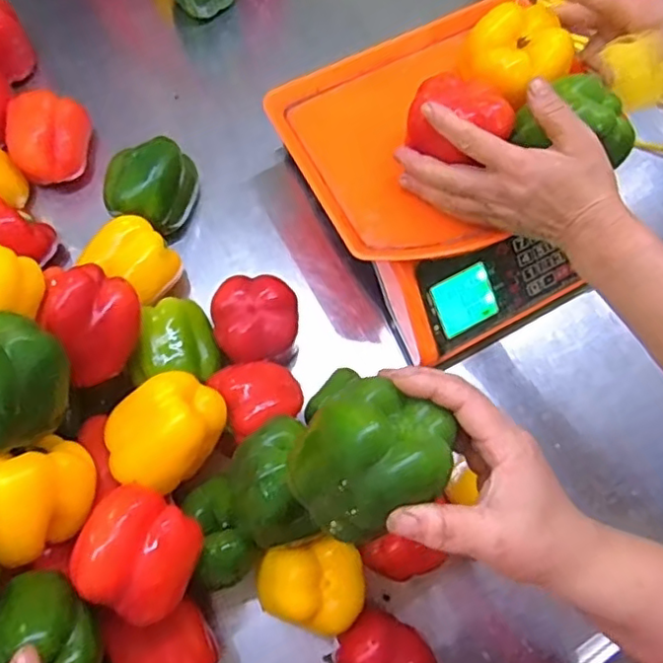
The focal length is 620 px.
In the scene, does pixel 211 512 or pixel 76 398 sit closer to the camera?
pixel 211 512

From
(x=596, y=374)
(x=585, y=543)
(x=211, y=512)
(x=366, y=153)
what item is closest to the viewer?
(x=585, y=543)

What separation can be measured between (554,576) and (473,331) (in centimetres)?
28.1

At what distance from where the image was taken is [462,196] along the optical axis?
1.586 feet

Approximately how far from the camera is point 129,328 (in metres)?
0.497

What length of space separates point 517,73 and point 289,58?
319mm

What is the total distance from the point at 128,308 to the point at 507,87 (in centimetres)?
35.7

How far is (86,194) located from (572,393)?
556 mm

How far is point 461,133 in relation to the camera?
447mm

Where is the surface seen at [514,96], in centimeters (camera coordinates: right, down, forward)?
(15.0, -19.4, 49.5)

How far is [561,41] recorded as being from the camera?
1.633 ft

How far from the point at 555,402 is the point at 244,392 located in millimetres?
307

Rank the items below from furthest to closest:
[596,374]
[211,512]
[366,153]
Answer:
[596,374]
[366,153]
[211,512]

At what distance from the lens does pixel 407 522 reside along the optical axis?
1.069 feet

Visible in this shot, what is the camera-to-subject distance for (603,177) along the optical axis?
438 millimetres

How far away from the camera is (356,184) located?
1.750ft

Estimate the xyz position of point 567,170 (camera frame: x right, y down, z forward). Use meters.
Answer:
(0.169, -0.116, 0.435)

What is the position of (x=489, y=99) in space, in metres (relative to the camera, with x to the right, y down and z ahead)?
(0.125, -0.184, 0.475)

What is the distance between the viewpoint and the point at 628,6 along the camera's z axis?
47.4 cm

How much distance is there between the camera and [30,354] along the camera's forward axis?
412 millimetres

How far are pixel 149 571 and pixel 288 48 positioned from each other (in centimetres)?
58.9

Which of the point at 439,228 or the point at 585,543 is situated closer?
the point at 585,543

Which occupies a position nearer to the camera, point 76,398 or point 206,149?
point 76,398
